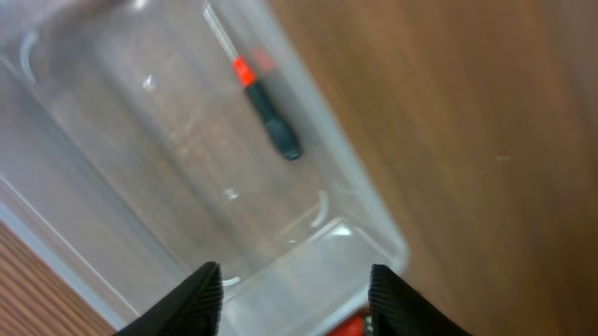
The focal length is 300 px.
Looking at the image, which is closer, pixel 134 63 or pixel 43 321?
pixel 134 63

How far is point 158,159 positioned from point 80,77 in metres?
0.088

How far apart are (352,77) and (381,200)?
0.427ft

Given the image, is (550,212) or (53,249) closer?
(53,249)

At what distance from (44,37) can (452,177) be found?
0.398 metres

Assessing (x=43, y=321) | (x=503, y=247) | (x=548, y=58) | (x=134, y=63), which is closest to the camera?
(x=134, y=63)

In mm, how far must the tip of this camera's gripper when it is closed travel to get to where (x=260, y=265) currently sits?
223

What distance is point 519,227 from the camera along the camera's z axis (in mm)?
365

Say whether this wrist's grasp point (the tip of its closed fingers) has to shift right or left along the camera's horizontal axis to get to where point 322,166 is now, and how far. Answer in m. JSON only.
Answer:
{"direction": "right", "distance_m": 0.026}

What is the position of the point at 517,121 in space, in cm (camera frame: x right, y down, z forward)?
(24.8, -5.1, 33.7)

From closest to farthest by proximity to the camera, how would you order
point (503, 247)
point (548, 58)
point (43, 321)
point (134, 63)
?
point (134, 63)
point (43, 321)
point (548, 58)
point (503, 247)

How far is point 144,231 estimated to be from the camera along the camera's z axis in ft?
0.907

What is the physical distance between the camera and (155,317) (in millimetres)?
60

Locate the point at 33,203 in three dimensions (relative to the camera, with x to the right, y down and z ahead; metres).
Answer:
(-0.222, 0.031, 0.253)

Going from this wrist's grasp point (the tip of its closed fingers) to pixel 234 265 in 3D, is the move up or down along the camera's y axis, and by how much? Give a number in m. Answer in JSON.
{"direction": "down", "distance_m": 0.063}

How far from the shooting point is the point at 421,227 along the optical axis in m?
0.336

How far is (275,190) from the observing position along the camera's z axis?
0.294 m

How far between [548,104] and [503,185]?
104 millimetres

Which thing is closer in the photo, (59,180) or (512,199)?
(59,180)

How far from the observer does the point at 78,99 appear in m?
0.246

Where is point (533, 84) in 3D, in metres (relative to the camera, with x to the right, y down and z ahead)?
(0.264, -0.092, 0.333)

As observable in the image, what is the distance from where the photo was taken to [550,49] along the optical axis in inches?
12.84

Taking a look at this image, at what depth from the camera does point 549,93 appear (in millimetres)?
339

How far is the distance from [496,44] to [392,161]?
0.540 ft

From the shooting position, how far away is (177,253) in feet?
0.939

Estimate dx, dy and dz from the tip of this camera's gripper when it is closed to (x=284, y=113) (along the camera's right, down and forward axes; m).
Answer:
(-0.011, -0.084, 0.187)

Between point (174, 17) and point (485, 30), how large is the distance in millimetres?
303
